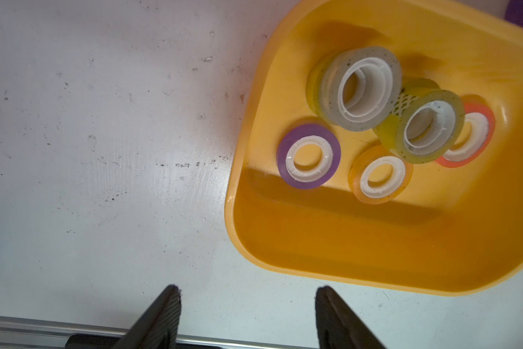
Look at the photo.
**To stack the purple roll seen at <308, 134> on top of the tall yellow-green roll seen at <419, 131>, which way across the picture must the purple roll seen at <308, 134> be moved, right or left?**
Right.

**Splitting the photo into two halves along a vertical line through the gripper, is the purple roll seen at <308, 134> missing from the right or left part?**
Left.

**Would the tall yellow-green roll seen at <419, 131> be on the left or right hand side of a person looking over the camera's shoulder?**
Right.

